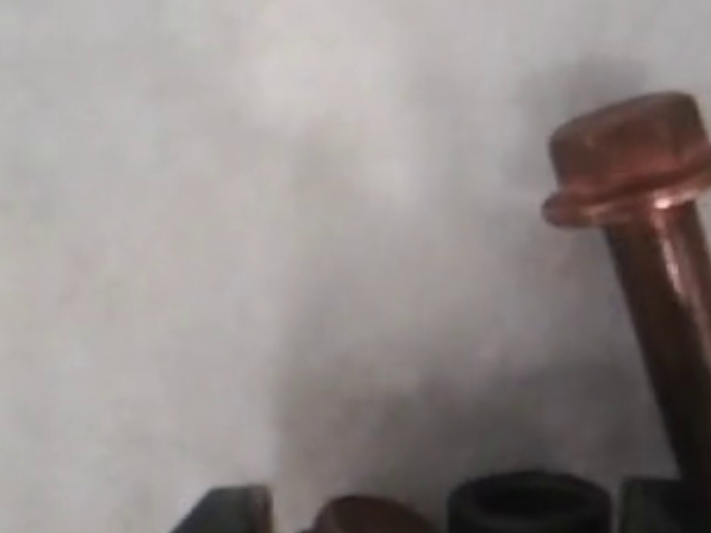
**Please report the distance between the lens and the spot at (x=436, y=410).**
13.8 cm

**What's the 3D distance the spot at (x=300, y=3) to the spot at (x=436, y=410)?**
5.0 cm

**The spot at (x=417, y=136): less than 9 cm from camera?**
no

